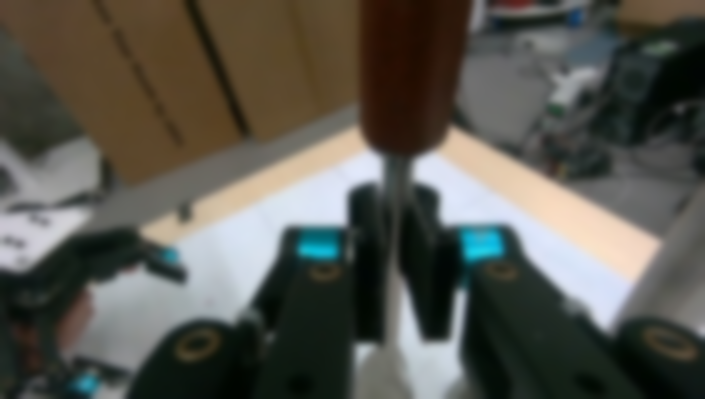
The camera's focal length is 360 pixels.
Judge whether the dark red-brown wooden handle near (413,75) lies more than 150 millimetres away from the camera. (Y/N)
N
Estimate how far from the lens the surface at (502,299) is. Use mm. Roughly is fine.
60 millimetres
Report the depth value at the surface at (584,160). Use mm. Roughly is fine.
1382 millimetres
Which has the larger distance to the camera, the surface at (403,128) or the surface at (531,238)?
the surface at (531,238)
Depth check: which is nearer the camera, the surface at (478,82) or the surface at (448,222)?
the surface at (448,222)
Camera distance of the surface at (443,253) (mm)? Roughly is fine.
78 millimetres
